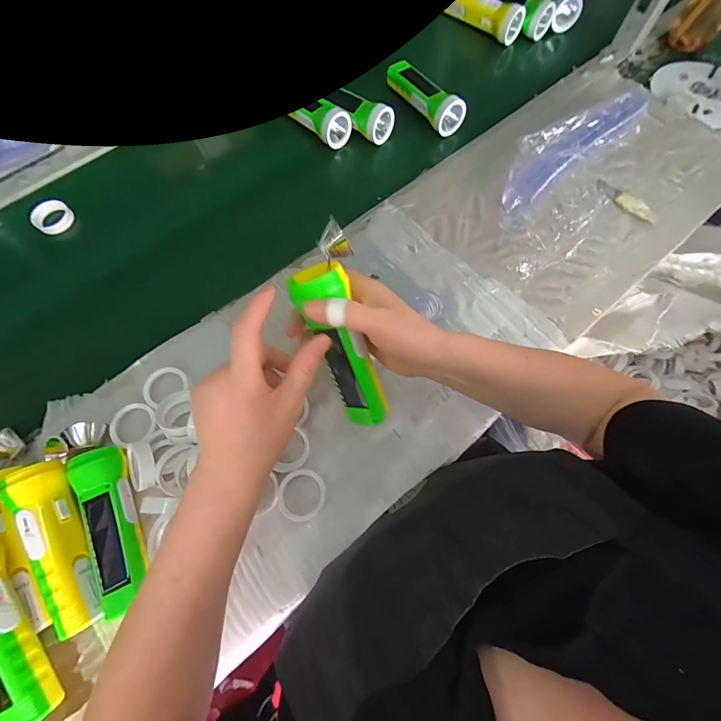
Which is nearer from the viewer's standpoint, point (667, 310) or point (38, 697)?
point (38, 697)

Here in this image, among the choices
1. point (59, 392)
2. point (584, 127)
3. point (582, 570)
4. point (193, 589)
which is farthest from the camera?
point (59, 392)

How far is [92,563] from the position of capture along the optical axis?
33.4cm

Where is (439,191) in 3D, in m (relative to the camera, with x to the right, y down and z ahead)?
(0.115, -0.244, 0.492)

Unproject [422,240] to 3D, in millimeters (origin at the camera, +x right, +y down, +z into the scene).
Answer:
(88, -169, 479)

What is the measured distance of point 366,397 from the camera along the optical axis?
32.9cm

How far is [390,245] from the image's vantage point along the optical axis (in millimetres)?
481

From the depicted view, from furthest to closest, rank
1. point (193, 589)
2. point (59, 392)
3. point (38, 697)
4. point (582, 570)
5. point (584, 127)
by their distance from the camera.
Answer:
point (59, 392) > point (584, 127) > point (38, 697) > point (193, 589) > point (582, 570)

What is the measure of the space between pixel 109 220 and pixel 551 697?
687mm

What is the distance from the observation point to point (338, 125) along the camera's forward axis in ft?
1.639

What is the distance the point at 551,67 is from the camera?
1.924 ft

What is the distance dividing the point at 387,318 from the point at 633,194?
453 mm

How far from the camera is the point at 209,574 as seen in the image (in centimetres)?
24.1

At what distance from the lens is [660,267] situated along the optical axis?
21.28 inches

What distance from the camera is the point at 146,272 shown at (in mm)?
552

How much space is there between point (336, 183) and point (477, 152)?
8.79 inches

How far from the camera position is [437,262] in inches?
18.44

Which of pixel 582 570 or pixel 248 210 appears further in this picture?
pixel 248 210

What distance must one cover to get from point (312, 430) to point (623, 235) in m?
0.498

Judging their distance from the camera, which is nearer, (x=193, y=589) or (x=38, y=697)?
(x=193, y=589)

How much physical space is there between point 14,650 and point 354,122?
697 mm

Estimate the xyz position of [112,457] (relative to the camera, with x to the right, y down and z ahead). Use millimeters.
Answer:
(-265, 104, 364)

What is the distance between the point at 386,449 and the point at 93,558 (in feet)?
1.025
